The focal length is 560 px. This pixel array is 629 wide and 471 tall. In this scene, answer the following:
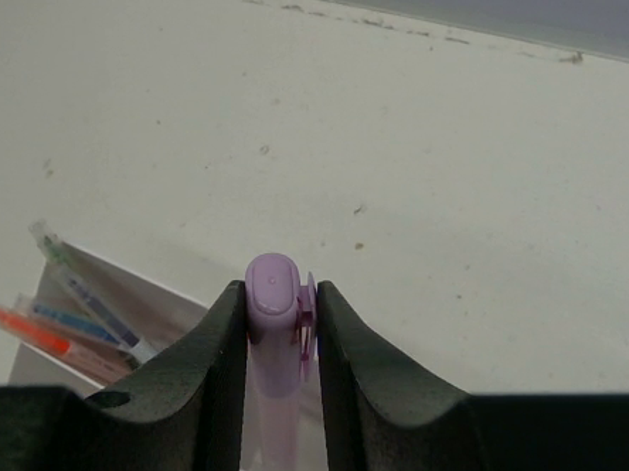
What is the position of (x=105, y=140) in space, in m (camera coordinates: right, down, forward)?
(-0.172, -0.078, 0.447)

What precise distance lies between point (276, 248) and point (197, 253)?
0.057 meters

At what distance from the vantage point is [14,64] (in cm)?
50.7

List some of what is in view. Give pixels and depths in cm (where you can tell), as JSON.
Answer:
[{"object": "lilac marker", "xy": [274, 358]}, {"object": "pens", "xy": [65, 320], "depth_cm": 25.4}]

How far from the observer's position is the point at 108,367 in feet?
0.854

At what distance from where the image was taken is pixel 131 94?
46.6 centimetres

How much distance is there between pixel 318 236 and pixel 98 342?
16.6cm

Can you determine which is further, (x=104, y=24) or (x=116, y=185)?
(x=104, y=24)

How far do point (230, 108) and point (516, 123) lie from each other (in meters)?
0.216

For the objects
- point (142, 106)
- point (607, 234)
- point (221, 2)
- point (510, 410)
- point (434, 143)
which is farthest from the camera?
point (221, 2)

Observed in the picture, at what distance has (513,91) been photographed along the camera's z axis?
1.341 feet

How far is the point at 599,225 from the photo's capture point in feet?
1.165

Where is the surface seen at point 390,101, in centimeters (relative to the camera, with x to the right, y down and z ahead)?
(5.7, -10.2, 42.1)

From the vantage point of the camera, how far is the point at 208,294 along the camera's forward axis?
37.2cm

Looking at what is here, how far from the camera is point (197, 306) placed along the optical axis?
226 mm

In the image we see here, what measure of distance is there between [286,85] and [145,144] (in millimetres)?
123

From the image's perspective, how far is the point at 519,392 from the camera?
0.319 meters

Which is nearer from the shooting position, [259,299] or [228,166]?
[259,299]
